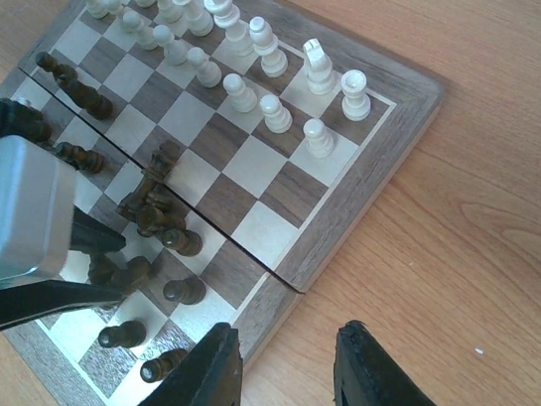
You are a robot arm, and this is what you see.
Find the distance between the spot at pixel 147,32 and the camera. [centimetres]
27.3
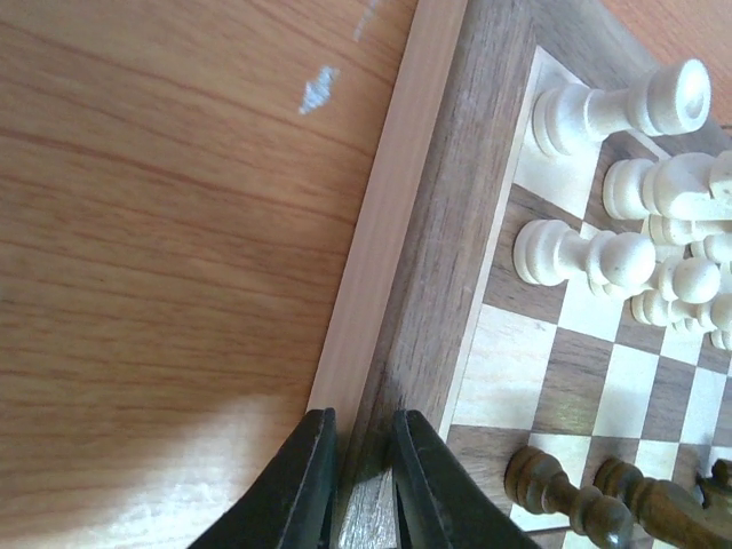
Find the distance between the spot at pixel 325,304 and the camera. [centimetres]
11.3
